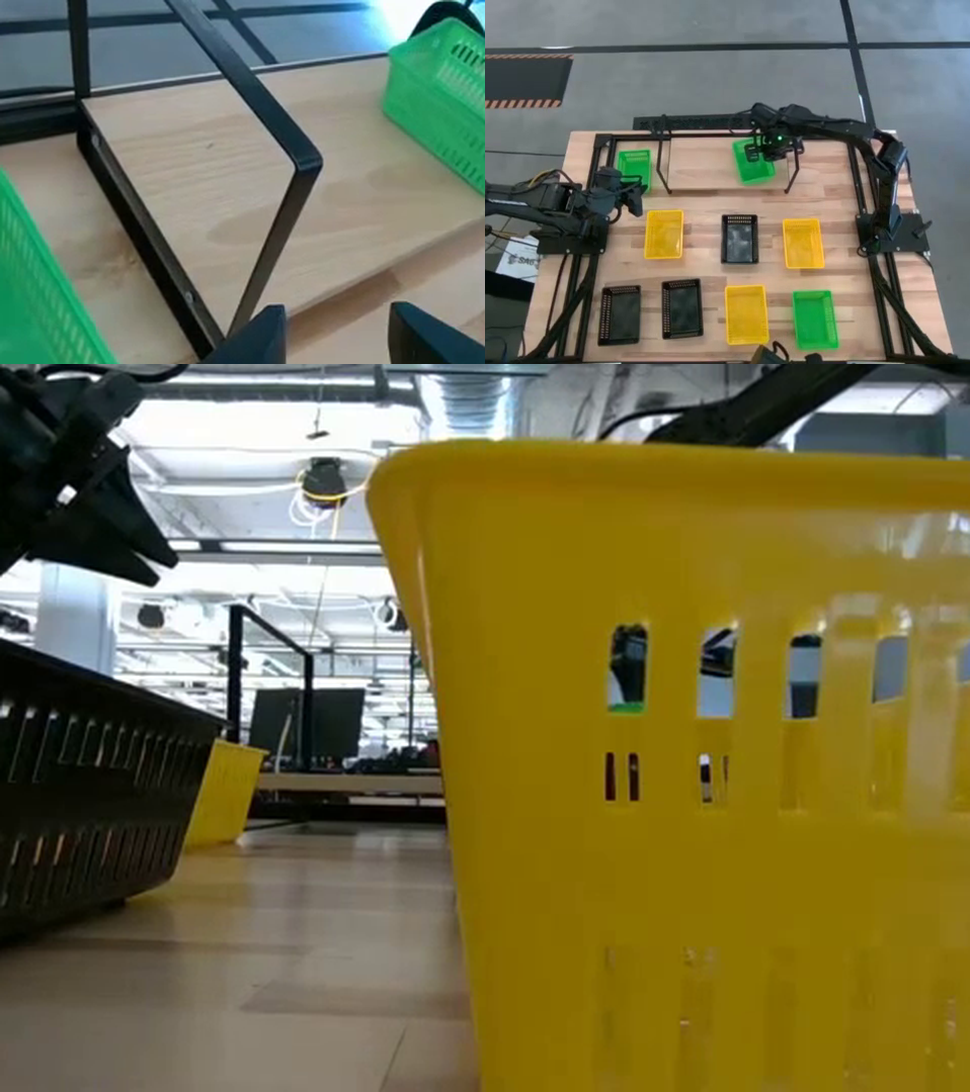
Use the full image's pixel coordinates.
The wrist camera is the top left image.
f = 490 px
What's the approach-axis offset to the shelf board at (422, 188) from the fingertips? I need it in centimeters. The shelf board at (422, 188) is 28.1 centimeters ahead.
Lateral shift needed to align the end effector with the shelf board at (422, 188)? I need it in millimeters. For the shelf board at (422, 188): 93 millimeters right.
